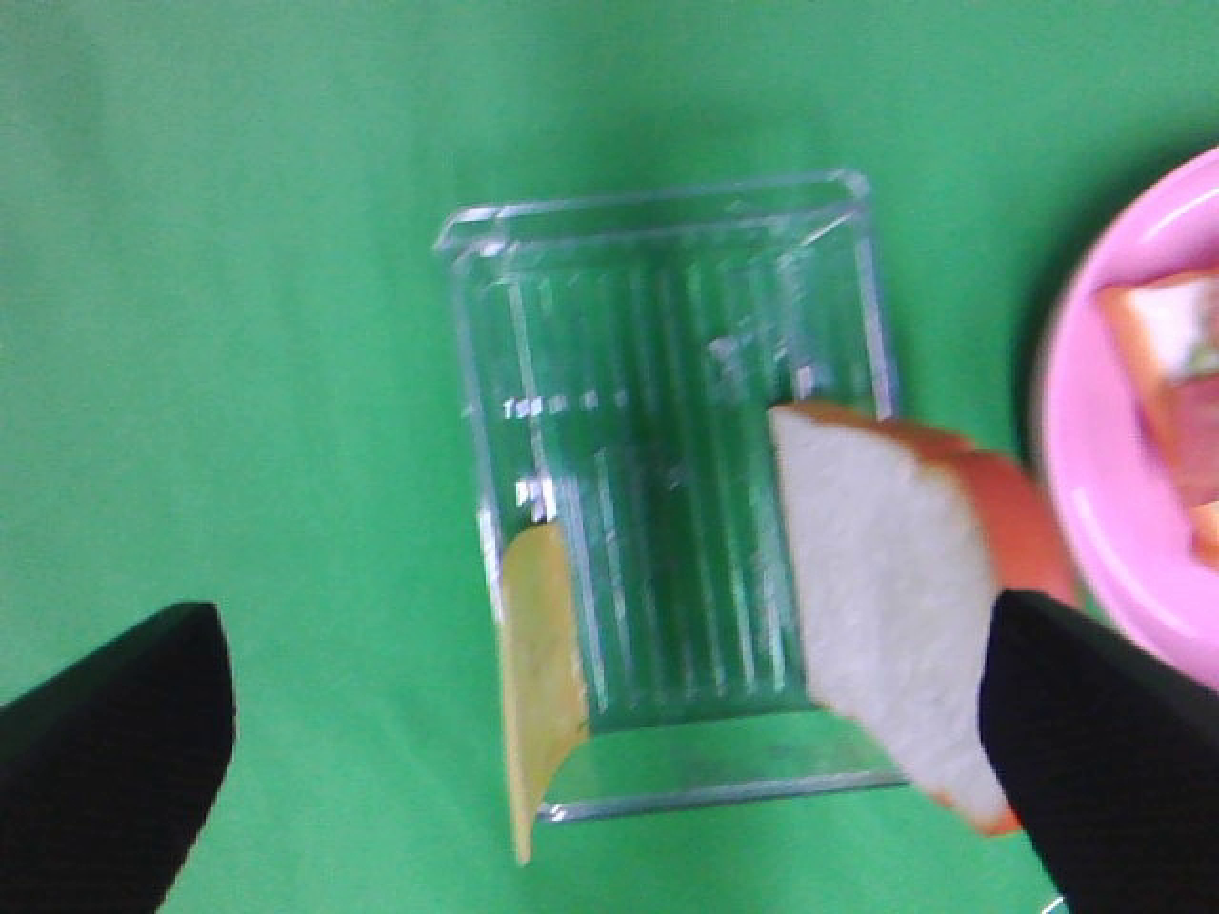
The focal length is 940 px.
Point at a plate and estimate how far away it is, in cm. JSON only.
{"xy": [1115, 503], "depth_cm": 34.0}
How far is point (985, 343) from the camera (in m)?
0.343
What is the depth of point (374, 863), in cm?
34.3
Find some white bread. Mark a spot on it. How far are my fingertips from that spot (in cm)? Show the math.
Where the fingertips would meet: pixel (605, 662), depth: about 12.1 cm
White bread: pixel (911, 524), depth: about 24.3 cm
Ahead = object depth - fingertip depth = 24.3 - 12.1 = 12.2 cm
Right of the fingertips: about 7.9 cm
Down from the fingertips: about -0.4 cm
Distance = sqrt(ahead^2 + right^2 + down^2) = sqrt(12.2^2 + 7.9^2 + (-0.4)^2) = 14.5 cm
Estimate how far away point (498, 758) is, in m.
0.342
